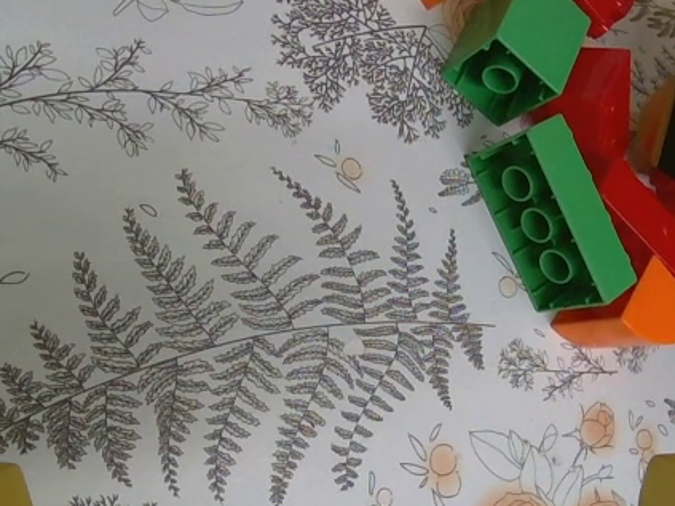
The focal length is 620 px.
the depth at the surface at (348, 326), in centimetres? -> ~20 cm
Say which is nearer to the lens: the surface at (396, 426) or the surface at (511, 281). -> The surface at (396, 426)
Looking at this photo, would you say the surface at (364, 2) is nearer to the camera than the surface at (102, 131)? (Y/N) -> N
